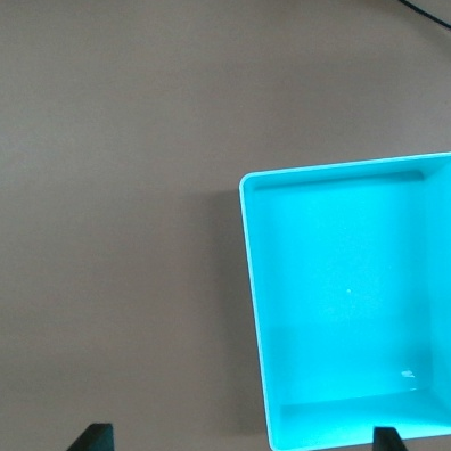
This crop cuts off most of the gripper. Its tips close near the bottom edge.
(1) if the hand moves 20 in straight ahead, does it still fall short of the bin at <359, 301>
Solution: no
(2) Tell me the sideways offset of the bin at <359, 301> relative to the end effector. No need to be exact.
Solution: right 5 in
